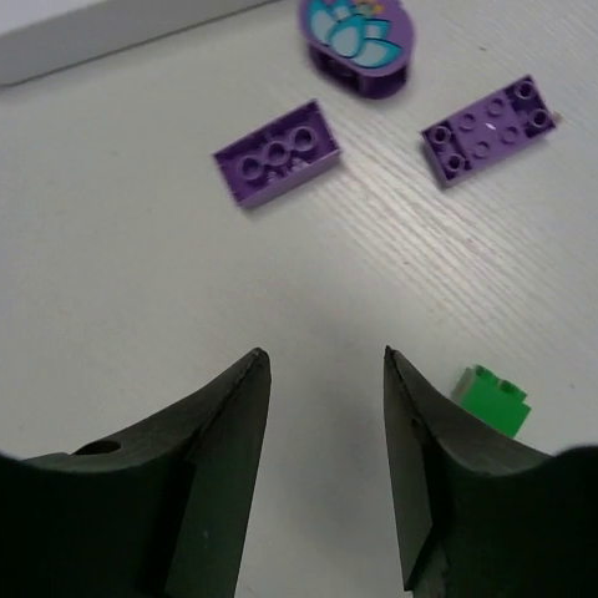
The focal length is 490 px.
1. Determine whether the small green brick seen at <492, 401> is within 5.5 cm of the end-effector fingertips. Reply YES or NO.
NO
